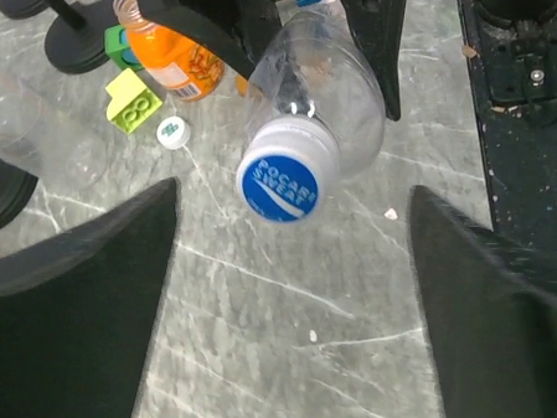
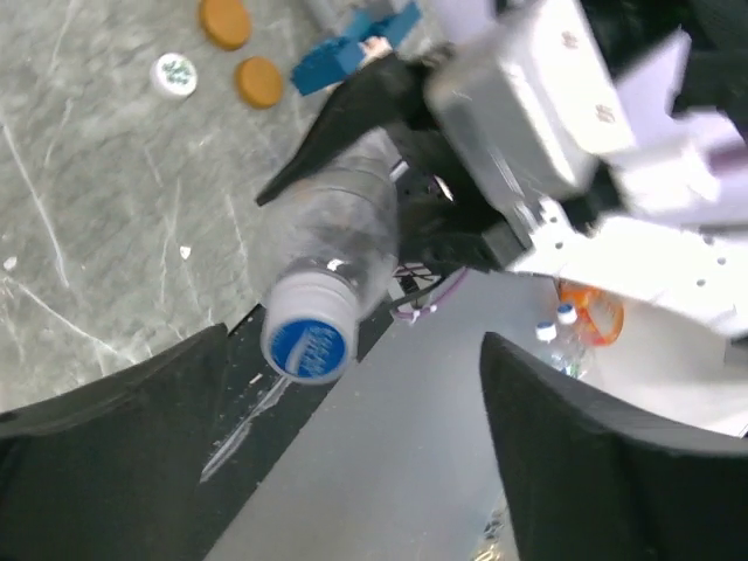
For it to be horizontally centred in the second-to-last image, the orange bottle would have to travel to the right.
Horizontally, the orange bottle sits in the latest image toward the right.
